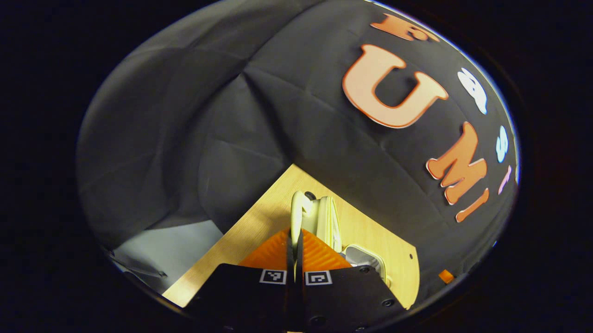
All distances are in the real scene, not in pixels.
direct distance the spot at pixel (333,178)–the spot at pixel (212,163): 55 cm
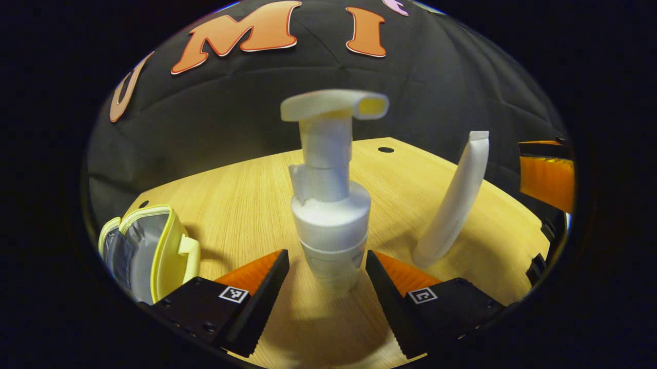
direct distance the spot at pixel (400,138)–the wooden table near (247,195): 67 cm
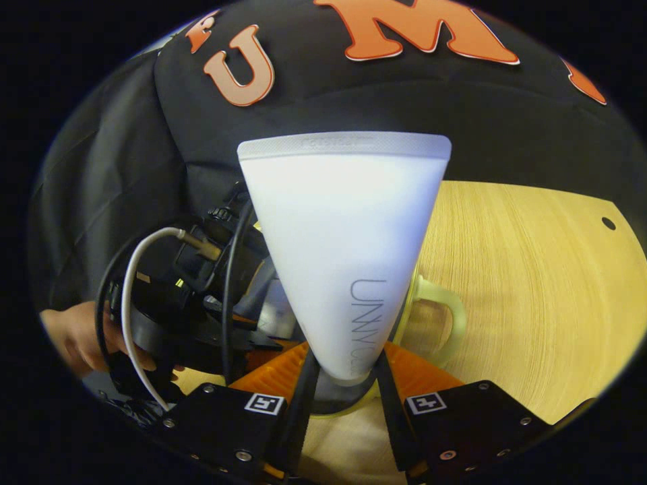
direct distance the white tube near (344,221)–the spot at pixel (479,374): 27 cm
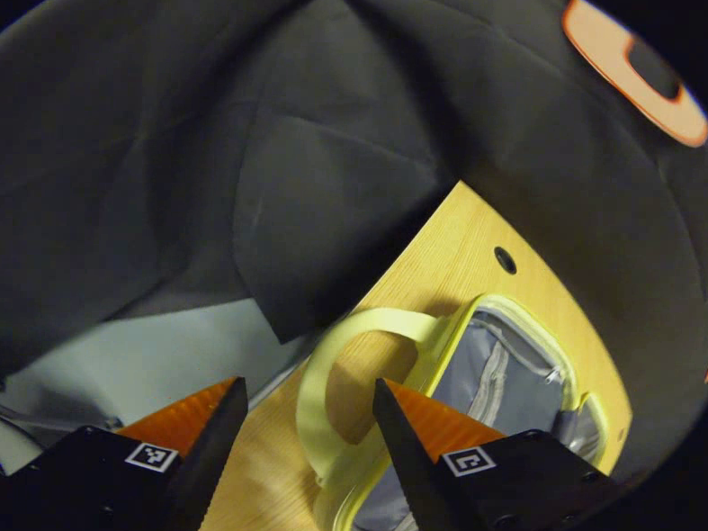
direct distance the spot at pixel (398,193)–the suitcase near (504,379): 47 cm
